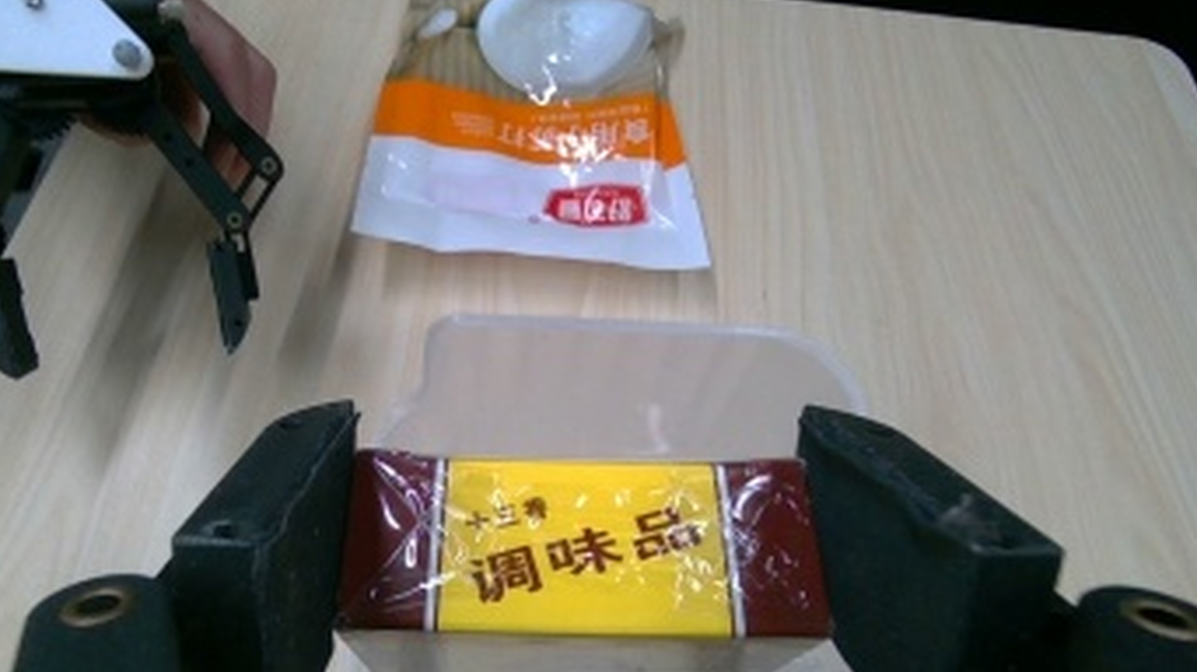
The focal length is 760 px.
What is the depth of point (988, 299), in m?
0.360
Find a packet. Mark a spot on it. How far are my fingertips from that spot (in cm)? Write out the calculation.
Where the fingertips would meet: at (559, 443), depth ≈ 11.2 cm
Packet: at (523, 148), depth ≈ 36.1 cm
Forward = object depth - fingertip depth = 36.1 - 11.2 = 24.9 cm
Right of the fingertips ≈ 0.2 cm
Down from the fingertips ≈ -12.5 cm
Straight-line distance = sqrt(forward^2 + right^2 + down^2) = sqrt(24.9^2 + 0.2^2 + (-12.5)^2) = 27.9 cm
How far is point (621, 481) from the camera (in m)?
0.086
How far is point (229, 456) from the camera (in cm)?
29.8
